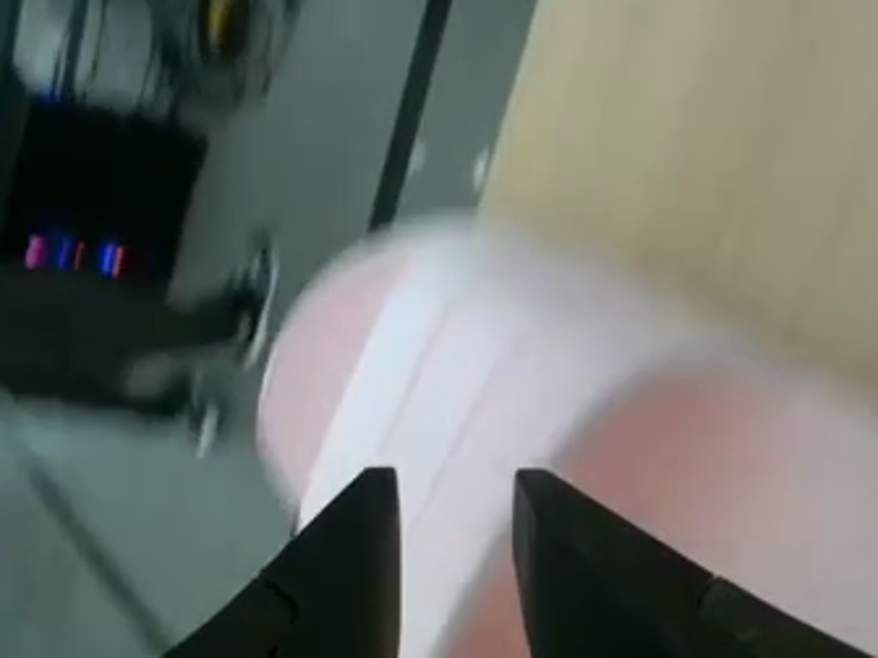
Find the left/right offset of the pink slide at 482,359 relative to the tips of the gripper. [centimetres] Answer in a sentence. The TCP must translate sideways to align with the pink slide at 482,359, by 1.1 centimetres right.
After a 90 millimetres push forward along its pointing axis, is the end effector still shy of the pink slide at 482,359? nope
